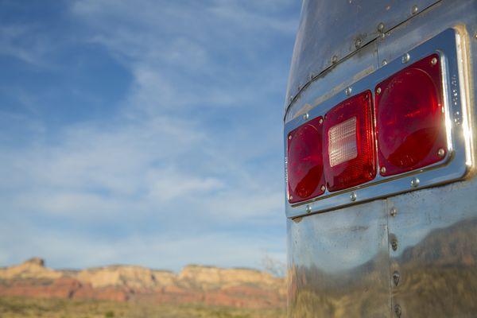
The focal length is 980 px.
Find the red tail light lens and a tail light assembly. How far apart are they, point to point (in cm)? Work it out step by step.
Red tail light lens: at (410, 118), depth ≈ 118.4 cm
Tail light assembly: at (383, 133), depth ≈ 123.5 cm
Difference in the image plane ≈ 3.0 cm
Depth difference = 123.5 − 118.4 = 5.1 cm
Straight-line distance = √(difference in the image plane² + depth difference²) = √(3.0² + 5.1²) = 5.9 cm
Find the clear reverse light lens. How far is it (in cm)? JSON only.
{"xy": [343, 142], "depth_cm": 131.8}
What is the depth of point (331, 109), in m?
1.374
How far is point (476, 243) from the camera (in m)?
1.055
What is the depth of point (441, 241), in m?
1.106
